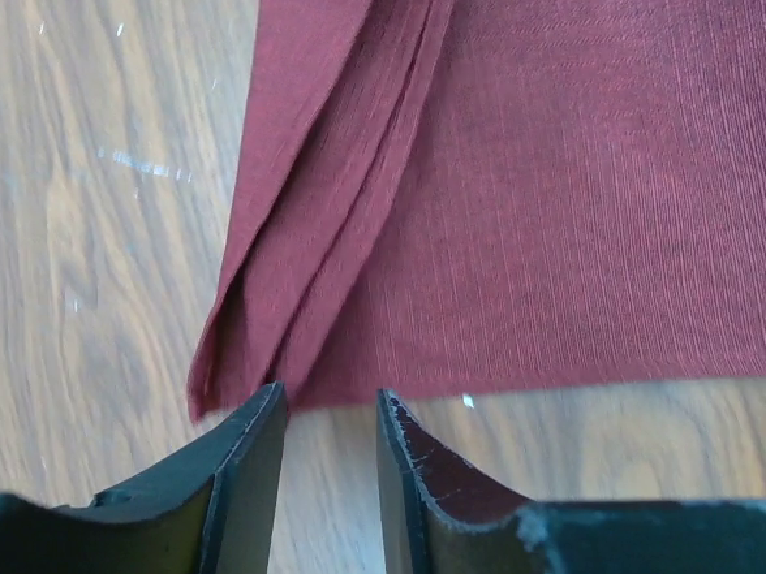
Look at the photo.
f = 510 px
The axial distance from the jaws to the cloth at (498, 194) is 7.9 centimeters.
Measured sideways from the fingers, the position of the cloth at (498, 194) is 6.1 centimeters right.
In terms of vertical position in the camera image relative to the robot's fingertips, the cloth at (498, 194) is further up.
